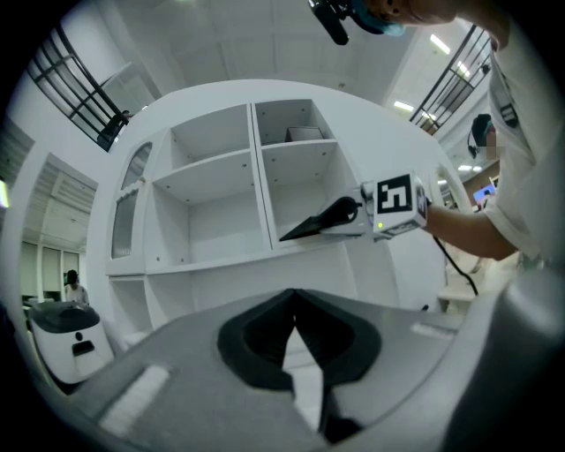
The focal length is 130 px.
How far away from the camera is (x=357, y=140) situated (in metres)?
0.743

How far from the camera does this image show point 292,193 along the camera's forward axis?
59.8cm

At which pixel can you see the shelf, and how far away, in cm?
(222, 169), 41.6 cm

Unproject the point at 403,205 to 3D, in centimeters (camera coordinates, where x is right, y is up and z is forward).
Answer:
(15.0, 2.5, 13.8)

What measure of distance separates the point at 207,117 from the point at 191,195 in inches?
14.50

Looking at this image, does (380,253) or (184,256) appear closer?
(380,253)

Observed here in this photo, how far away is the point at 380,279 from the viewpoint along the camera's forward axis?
0.345m

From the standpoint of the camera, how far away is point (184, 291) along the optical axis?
0.417m

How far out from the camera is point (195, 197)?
523 millimetres

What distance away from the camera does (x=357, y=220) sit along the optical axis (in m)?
0.222

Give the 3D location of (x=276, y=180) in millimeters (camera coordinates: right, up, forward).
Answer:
(-43, 191, 557)

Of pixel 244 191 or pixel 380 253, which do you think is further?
pixel 244 191

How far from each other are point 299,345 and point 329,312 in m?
0.584

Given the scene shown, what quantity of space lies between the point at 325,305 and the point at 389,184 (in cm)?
18.5

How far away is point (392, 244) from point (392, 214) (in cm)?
58.3

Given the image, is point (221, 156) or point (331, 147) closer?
point (221, 156)

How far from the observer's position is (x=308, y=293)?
98mm

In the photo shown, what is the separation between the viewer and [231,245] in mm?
536
